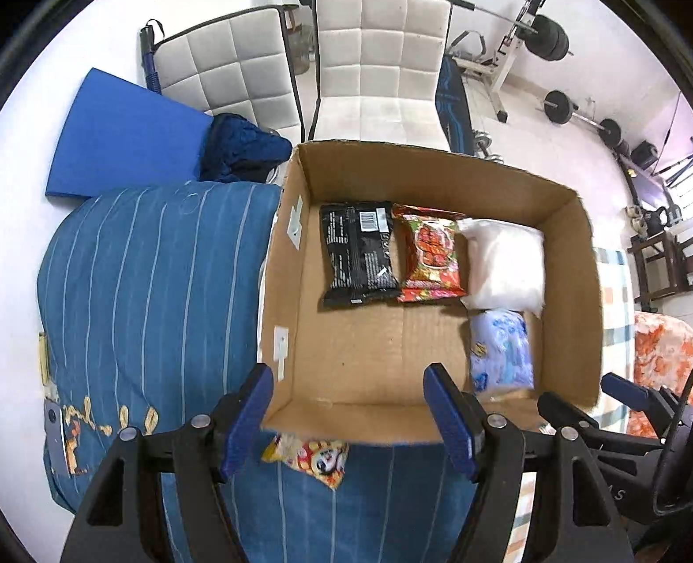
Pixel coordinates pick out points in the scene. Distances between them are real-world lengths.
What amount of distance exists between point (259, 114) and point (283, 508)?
945 millimetres

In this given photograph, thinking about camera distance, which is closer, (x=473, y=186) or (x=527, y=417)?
(x=527, y=417)

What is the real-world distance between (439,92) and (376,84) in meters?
0.647

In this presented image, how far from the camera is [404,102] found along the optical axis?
0.774 m

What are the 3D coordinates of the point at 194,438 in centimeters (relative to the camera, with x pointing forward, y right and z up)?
(6.1, -4.6, -4.6)

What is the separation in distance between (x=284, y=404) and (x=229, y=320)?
0.124 m

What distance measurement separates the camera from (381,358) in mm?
290

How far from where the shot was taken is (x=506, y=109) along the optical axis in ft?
4.425

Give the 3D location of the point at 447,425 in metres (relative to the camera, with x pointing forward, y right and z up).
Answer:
(0.081, 0.036, -0.051)

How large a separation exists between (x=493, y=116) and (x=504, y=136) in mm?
195

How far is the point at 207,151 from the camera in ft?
2.048

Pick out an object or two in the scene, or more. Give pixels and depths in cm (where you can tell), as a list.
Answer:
- black packet [358,255]: 29.3 cm
- light blue packet [504,352]: 24.9 cm
- red packet [431,255]: 28.4 cm
- open cardboard box [358,348]: 29.2 cm
- white bag [504,264]: 25.4 cm
- blue mat [120,136]

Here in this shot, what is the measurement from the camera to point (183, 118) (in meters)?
0.524

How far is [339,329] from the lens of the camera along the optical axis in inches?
11.69

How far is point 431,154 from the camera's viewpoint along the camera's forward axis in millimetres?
234

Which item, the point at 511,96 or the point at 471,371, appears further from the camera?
the point at 511,96

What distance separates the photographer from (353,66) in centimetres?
66.5
